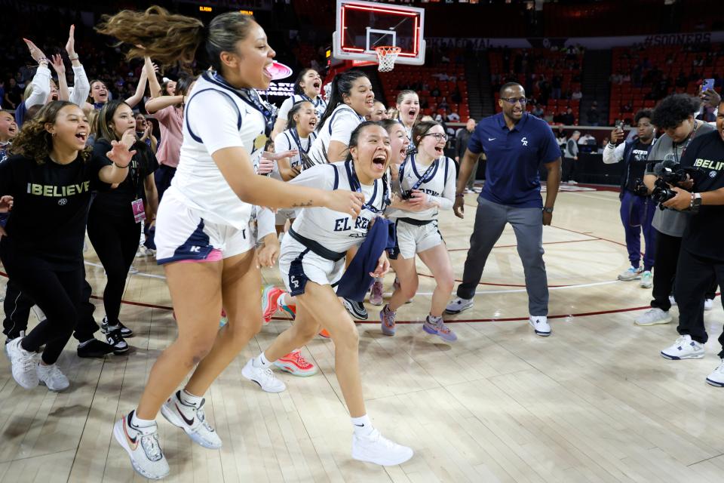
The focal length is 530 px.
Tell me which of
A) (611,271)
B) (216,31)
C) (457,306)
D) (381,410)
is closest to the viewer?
(216,31)

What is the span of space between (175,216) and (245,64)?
26.2 inches

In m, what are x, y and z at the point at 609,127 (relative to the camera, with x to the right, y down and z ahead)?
(9.03, -4.16, 19.45)

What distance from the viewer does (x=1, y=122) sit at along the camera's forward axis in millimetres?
4156

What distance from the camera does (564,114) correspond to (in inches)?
778

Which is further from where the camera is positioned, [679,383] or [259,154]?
[679,383]

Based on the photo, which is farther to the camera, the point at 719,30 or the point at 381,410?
the point at 719,30

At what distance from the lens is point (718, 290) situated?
5.48 metres

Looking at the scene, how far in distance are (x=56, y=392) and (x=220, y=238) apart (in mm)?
1758

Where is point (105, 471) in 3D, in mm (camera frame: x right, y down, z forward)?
(-1147, 1026, 2385)

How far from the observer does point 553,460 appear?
8.27 feet

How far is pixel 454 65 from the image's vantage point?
24.1 m

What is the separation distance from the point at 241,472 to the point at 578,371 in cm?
229

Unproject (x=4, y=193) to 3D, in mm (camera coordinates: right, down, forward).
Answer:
(-1888, -253, 2816)

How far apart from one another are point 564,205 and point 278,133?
7.93 meters

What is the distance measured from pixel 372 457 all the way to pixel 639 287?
4220 mm

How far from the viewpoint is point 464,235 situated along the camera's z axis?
8.30 metres

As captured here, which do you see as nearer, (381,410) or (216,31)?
(216,31)

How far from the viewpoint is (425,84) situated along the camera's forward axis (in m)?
22.9

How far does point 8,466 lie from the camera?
239cm

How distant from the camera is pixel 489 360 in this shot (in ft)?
12.1

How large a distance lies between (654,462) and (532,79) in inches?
888

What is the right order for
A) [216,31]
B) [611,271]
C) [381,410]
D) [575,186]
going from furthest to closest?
[575,186], [611,271], [381,410], [216,31]
